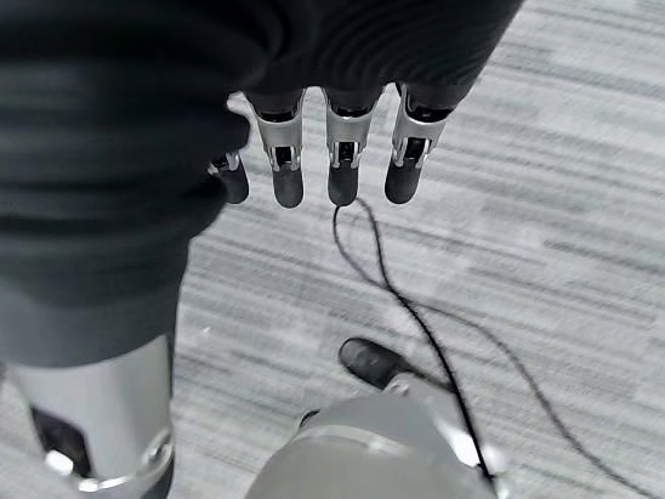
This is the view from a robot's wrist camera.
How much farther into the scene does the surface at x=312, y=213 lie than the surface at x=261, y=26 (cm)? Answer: ~57.6 cm
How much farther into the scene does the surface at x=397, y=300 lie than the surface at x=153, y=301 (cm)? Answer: ~54.1 cm
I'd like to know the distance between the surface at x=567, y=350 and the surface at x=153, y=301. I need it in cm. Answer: ~64.4 cm
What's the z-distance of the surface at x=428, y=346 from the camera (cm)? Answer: ~59.4 cm
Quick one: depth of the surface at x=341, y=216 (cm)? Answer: ~63.3 cm
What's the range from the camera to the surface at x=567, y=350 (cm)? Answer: ~57.2 cm
